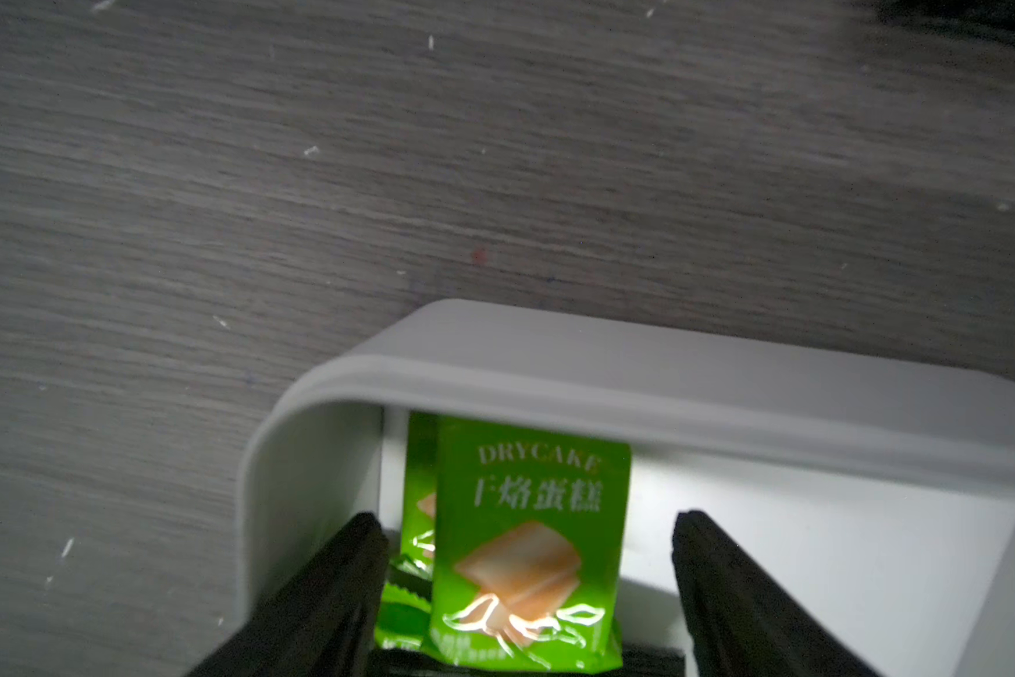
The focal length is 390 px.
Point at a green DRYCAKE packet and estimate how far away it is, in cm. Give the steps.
Position in the image: (532, 491)
Endpoints: (437, 540), (620, 554)
Span in pixels = √((620 - 437)² + (554 - 540)²) = 184 px
Real span ≈ 4.4 cm
Depth = focal length × real span / span in pixels = 390 × 4.4 / 184 = 9.3 cm
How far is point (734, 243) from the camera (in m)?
0.104
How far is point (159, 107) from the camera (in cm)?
10.5
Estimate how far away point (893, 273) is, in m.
0.103
